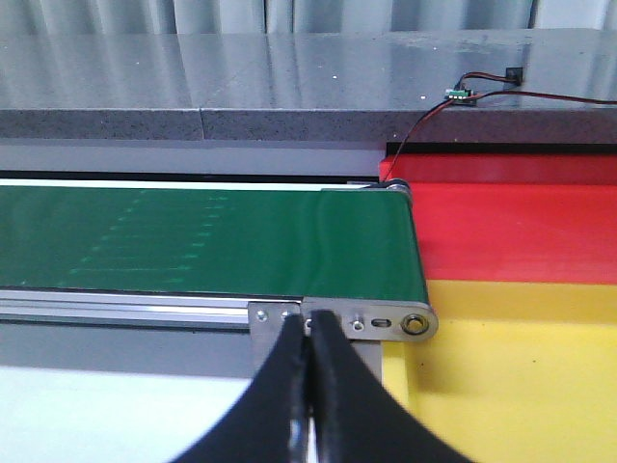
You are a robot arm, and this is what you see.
| depth to point column 261, row 411 (centimetres) | 7 |
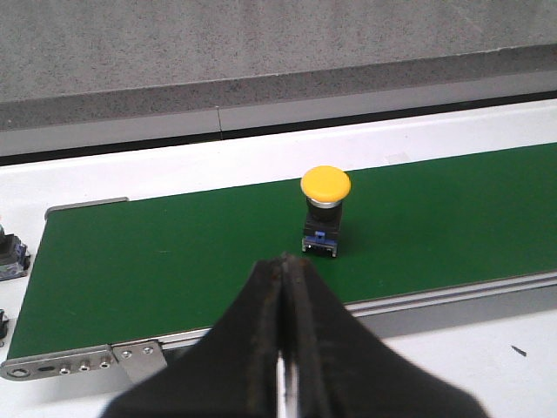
| depth to point column 271, row 119 (centimetres) | 60 |
